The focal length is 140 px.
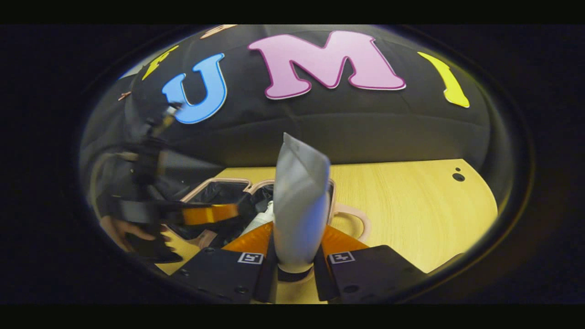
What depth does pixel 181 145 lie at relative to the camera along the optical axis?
17.06 inches

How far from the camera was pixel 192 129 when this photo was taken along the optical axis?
1.373 ft

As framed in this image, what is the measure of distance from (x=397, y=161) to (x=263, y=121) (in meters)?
0.503

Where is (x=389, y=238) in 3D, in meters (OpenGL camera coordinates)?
(0.196, -0.146, -0.193)

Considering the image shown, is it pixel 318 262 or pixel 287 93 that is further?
pixel 287 93

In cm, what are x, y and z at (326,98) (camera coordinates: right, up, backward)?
(8.8, 23.1, -30.2)

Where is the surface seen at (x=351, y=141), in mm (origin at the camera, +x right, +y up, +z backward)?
(186, 122, -396)

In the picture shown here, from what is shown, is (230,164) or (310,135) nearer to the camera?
(310,135)

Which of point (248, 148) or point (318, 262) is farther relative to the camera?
point (248, 148)

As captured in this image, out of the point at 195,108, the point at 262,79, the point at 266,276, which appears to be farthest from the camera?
the point at 195,108

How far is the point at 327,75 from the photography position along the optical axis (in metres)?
0.242

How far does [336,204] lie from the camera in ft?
0.916

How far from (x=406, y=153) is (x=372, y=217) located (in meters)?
0.335

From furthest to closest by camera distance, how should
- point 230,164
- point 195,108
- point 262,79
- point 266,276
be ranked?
point 230,164, point 195,108, point 262,79, point 266,276

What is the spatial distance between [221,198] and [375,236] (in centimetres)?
47.2

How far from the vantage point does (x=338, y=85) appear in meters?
0.263

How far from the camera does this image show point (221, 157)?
592 mm

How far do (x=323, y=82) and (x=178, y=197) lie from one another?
0.955m

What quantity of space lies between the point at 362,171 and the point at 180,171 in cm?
79.8

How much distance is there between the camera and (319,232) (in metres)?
0.081

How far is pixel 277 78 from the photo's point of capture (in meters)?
0.271

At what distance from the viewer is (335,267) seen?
0.183ft

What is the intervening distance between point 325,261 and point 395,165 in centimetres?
47.6
